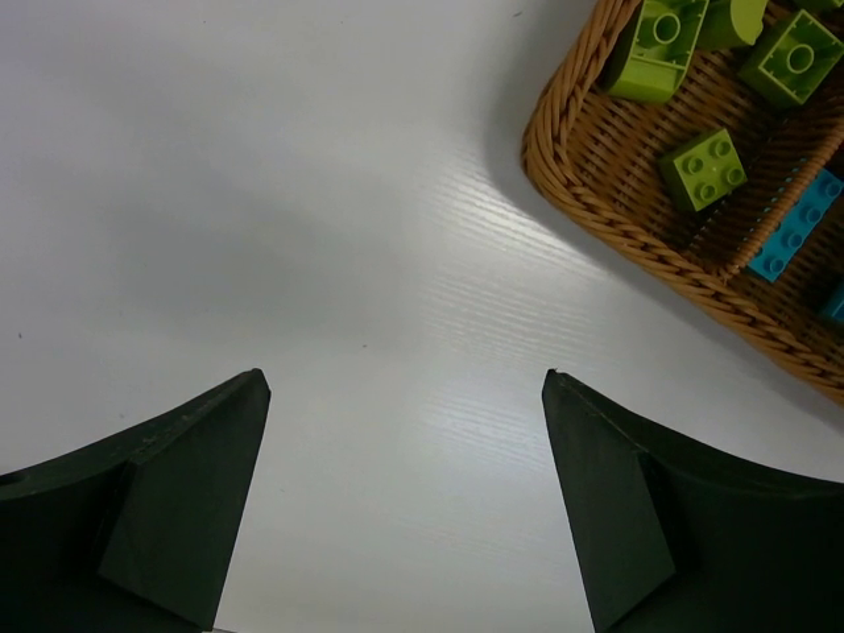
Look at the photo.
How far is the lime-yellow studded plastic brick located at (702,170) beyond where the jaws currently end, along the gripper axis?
about 14.4 cm
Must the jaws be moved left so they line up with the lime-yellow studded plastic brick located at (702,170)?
no
